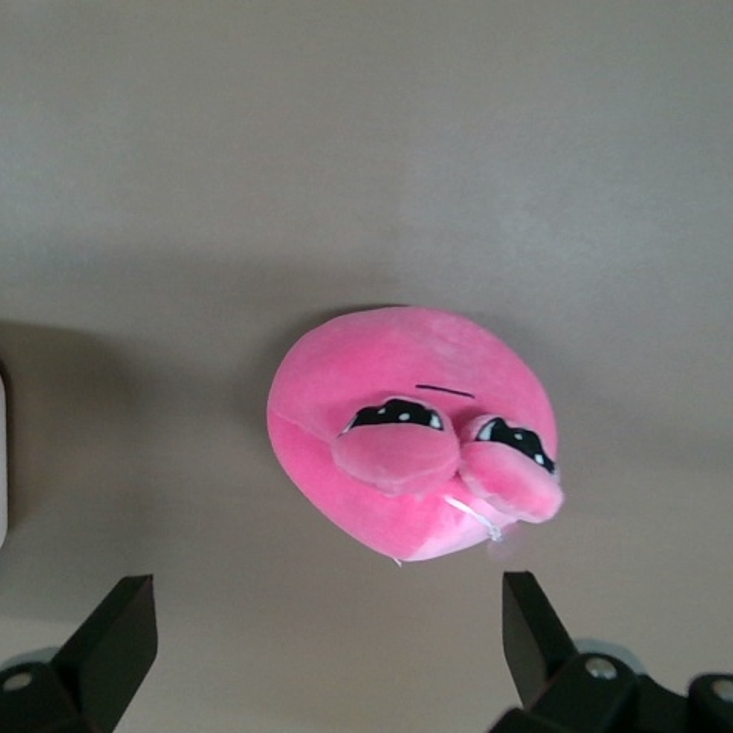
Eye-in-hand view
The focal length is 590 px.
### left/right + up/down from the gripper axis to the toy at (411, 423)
3.2 cm to the right / 2.1 cm up

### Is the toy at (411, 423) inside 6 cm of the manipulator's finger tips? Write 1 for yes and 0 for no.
0

